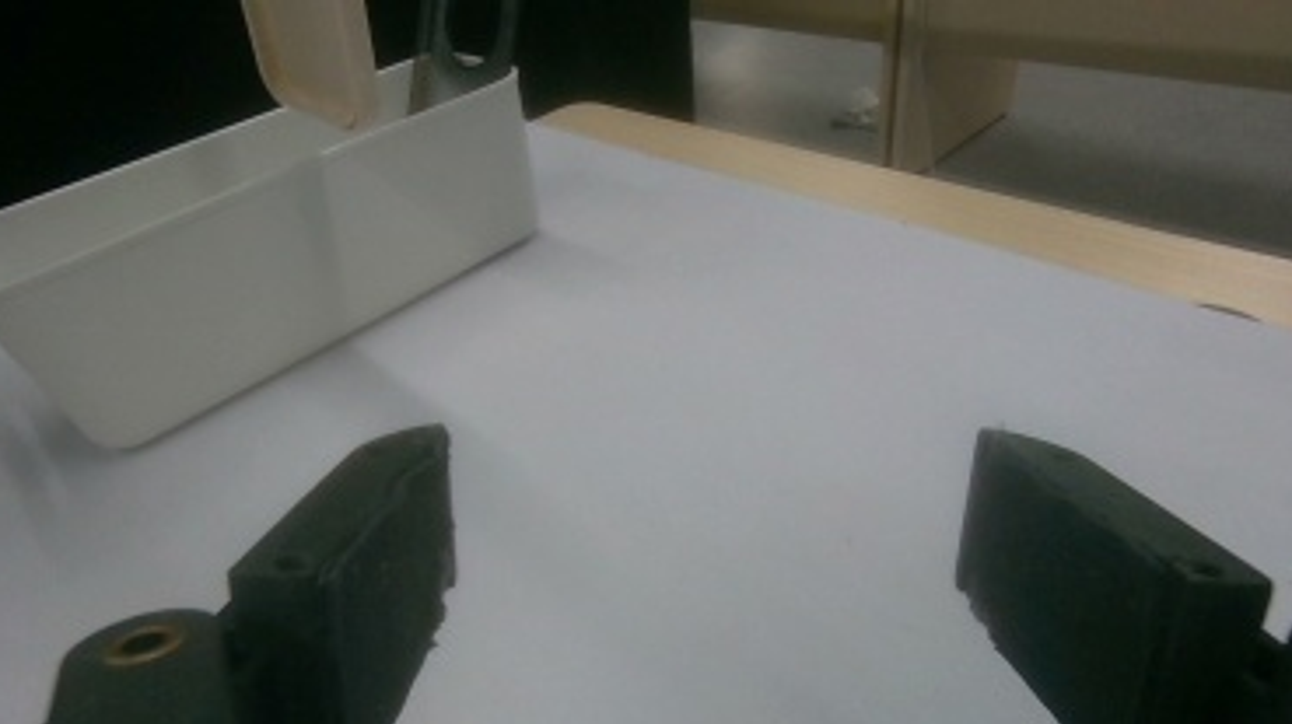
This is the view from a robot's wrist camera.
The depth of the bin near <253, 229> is 34.2 centimeters.
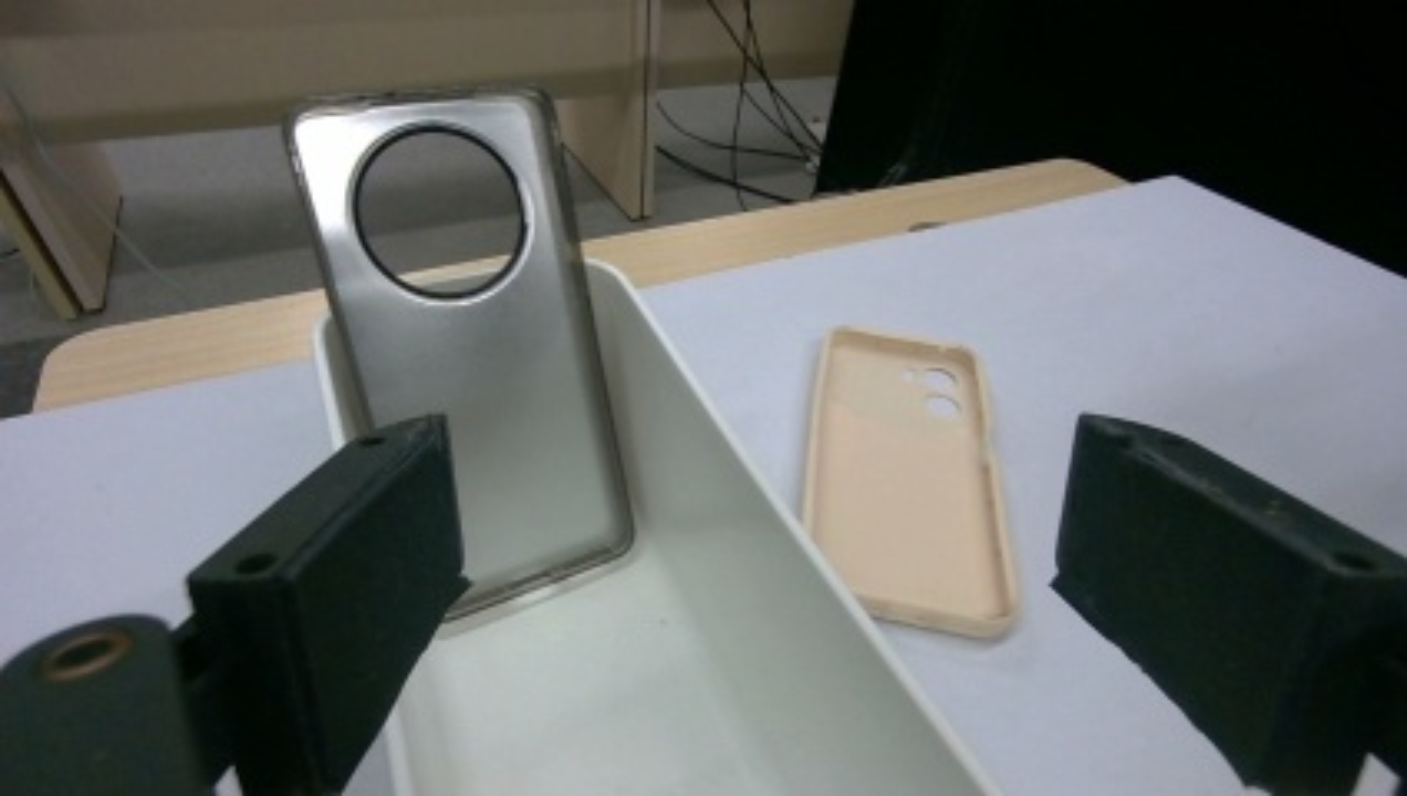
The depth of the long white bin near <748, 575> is 19.6 centimeters.
